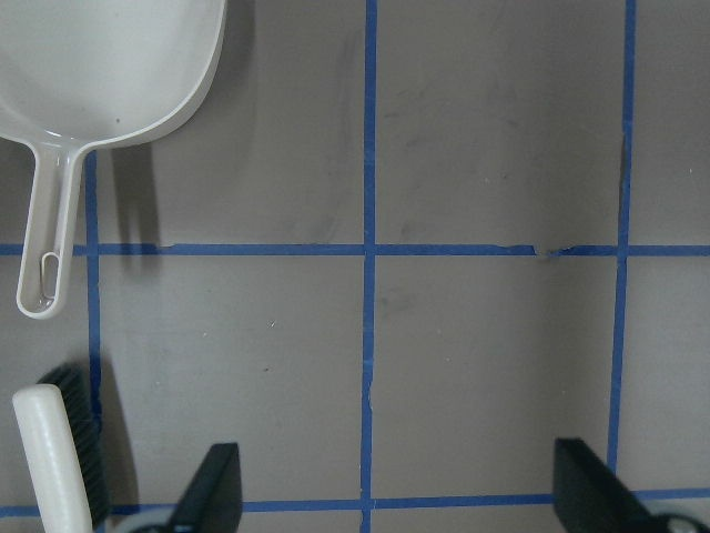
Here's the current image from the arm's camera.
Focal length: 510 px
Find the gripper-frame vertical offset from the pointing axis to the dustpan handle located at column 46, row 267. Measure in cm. About 4 centimeters up.
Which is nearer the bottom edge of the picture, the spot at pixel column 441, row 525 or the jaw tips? The spot at pixel column 441, row 525 is nearer the bottom of the picture than the jaw tips.
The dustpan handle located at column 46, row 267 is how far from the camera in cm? Somewhere near 38 centimeters.
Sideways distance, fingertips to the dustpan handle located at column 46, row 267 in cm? 24 centimeters left, roughly.
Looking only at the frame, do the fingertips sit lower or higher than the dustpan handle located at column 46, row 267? The fingertips are lower in the frame.
